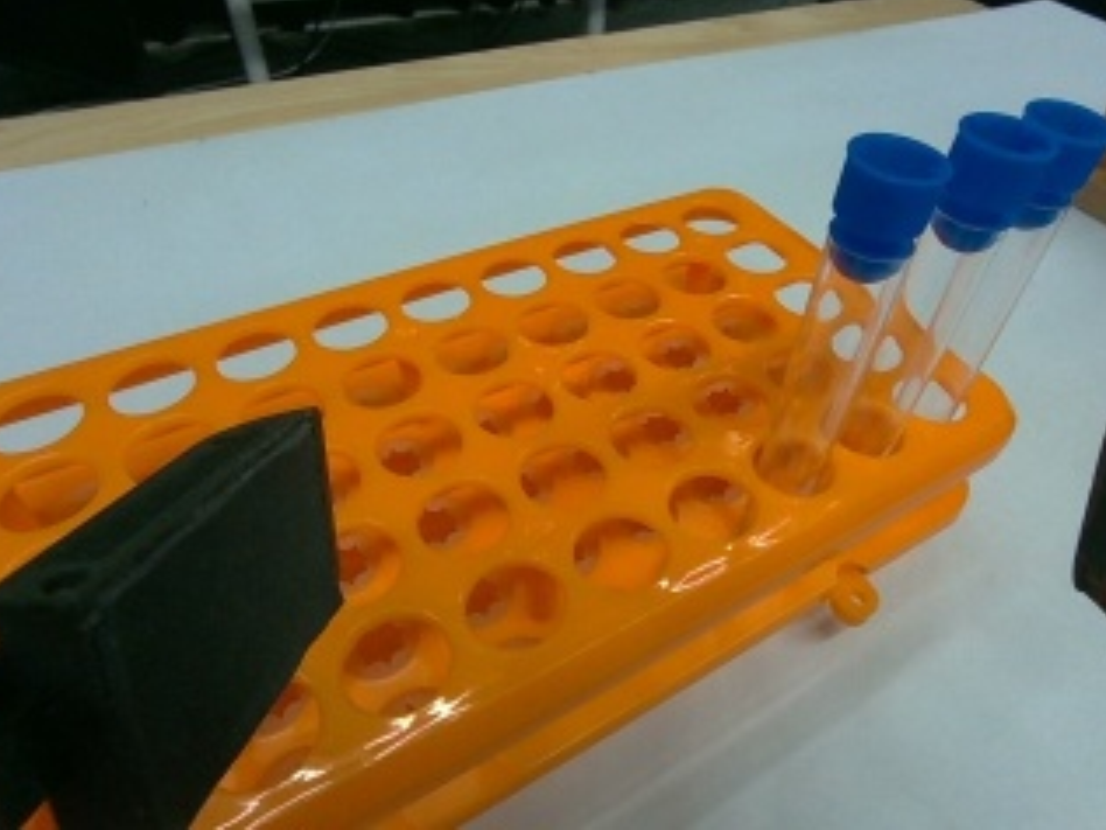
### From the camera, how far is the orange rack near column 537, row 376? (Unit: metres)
0.180 m from the camera.

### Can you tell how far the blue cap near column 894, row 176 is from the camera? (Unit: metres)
0.114 m.

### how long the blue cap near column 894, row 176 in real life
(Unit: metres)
Best guess, 0.023 m.

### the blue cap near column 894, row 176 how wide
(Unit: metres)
Roughly 0.015 m.

